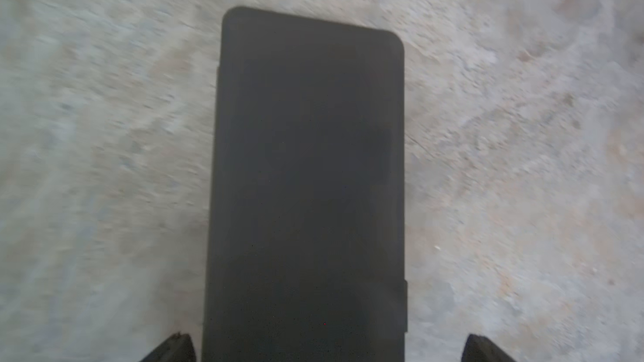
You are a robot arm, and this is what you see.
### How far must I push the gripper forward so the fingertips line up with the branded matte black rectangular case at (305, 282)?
1.4 cm

